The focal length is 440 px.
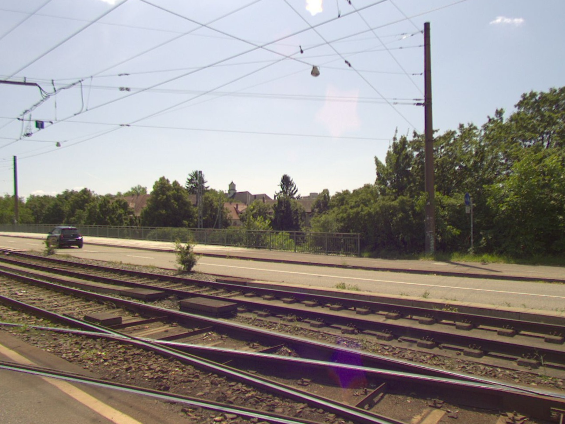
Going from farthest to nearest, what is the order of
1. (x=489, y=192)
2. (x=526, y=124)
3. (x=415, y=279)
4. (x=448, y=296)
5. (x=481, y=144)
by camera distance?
(x=526, y=124) > (x=481, y=144) > (x=489, y=192) > (x=415, y=279) > (x=448, y=296)

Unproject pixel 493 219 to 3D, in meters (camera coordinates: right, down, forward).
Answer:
(10.60, 0.36, 21.82)

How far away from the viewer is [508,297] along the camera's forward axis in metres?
9.86

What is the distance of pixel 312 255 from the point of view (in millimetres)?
23698

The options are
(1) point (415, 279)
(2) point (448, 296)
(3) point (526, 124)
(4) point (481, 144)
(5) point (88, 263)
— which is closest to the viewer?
(2) point (448, 296)

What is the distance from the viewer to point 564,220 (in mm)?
19901

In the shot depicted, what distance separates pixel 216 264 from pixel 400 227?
31.4 ft

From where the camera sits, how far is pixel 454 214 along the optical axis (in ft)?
73.2

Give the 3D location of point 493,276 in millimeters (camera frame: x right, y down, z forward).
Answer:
(6942, 2075, 14264)

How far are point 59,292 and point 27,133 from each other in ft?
38.0

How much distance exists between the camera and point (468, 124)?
25.8m

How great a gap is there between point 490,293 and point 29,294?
36.9ft

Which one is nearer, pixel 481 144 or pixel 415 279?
pixel 415 279

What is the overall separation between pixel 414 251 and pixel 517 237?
5.10m

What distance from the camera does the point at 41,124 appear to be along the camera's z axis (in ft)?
62.2

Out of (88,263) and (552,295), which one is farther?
(88,263)

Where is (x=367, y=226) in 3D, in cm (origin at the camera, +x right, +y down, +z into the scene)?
(477, 81, 2450)

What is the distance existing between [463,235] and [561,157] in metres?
5.56

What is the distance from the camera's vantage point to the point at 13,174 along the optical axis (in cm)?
6806

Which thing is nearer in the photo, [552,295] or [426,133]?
[552,295]

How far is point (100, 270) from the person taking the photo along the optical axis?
54.4 feet

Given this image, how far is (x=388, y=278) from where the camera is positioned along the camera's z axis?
45.7ft

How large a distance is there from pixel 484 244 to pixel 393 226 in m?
4.54
